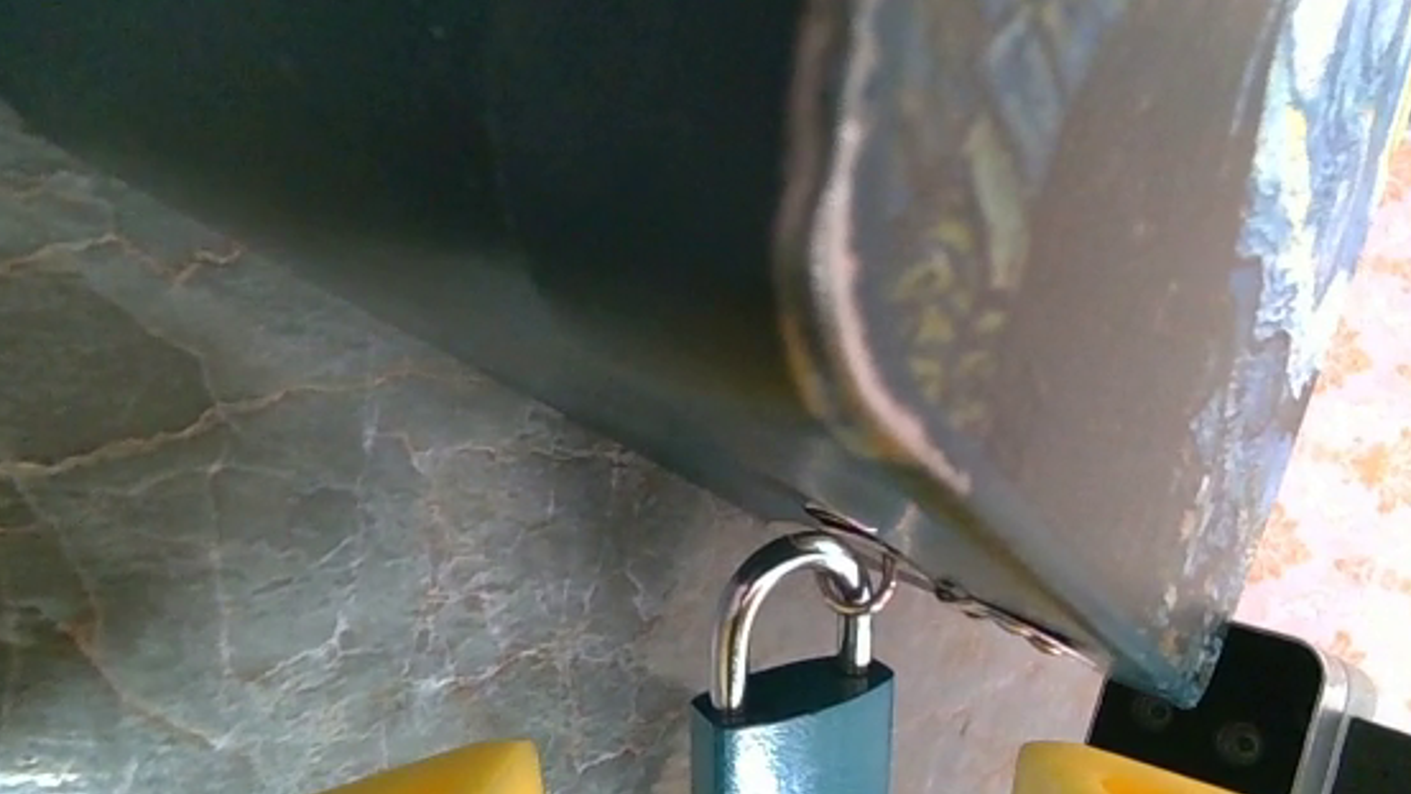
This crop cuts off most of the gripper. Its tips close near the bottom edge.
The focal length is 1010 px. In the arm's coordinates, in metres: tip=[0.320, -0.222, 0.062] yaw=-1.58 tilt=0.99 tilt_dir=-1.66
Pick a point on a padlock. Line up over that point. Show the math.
Padlock: pixel (792, 787)
Where the gripper would land: (417, 599)
Offset right in the image ≈ 0.009 m
Offset up in the image ≈ -0.011 m
Image right, in the arm's axes = (cos(yaw), sin(yaw)) = (cos(-1.58), sin(-1.58)) = (-0.009, -1.000)
Image up, in the arm's axes = (-sin(yaw), cos(yaw)) = (1.000, -0.009)
Move = offset right · image right + offset up · image up = 0.009 · (-0.009, -1.000) + (-0.011) · (1.000, -0.009) = (-0.011, -0.009) m
New position = tip + move = (0.320, -0.222) + (-0.011, -0.009) = (0.309, -0.231) m
Length of the move = √((-0.011)² + (-0.009)²) = 0.014 m
Lined up before moving (within 0.02 m)? 0.014 < 0.02, so yes
